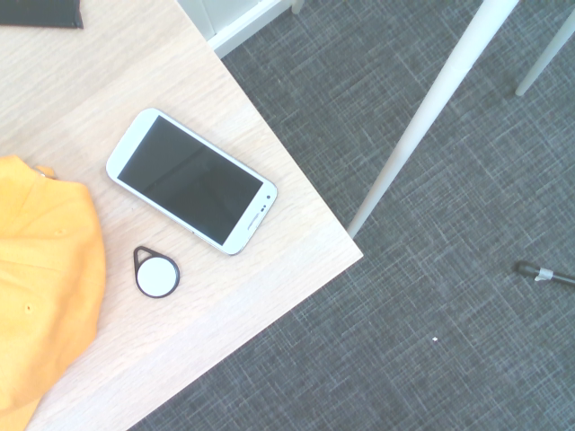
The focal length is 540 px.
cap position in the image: (46, 296)
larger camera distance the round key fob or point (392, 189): Point (392, 189)
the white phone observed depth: 46.9 cm
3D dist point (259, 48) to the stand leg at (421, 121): 78.7 cm
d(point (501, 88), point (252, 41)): 57.9 cm
